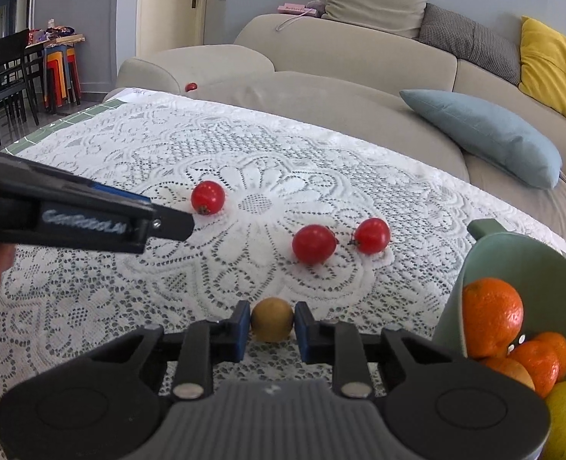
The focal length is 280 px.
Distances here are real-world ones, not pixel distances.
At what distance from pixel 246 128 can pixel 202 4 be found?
2.81m

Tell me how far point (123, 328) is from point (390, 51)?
1.24 meters

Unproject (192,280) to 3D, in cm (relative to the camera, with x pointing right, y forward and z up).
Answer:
(-6.3, 19.2, -3.5)

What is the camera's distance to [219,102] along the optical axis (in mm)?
588

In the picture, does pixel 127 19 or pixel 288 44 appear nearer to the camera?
pixel 288 44

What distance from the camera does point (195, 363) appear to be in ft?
0.22

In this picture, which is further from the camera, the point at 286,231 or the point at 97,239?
the point at 286,231

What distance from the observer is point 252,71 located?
96.1cm

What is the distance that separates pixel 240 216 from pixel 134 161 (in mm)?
176

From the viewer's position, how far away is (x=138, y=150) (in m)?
0.34

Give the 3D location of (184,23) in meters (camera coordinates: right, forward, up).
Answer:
(-0.940, 2.158, 2.046)

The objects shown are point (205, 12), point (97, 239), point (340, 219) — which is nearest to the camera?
point (97, 239)

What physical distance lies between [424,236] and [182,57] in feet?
2.92

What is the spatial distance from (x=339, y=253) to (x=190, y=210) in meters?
0.14

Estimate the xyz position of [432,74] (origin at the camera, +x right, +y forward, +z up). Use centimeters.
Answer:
(59.9, 90.6, 62.5)

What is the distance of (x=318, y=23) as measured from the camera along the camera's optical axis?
101.2cm

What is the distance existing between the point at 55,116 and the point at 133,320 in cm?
265.2

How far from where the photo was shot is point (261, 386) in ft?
0.18

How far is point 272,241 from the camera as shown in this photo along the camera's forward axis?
0.772 ft

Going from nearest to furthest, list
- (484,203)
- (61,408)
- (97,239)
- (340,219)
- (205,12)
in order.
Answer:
(61,408) → (97,239) → (340,219) → (484,203) → (205,12)

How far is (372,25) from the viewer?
0.95m

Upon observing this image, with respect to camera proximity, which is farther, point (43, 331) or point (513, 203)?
point (513, 203)

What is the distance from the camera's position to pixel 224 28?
132.3 centimetres
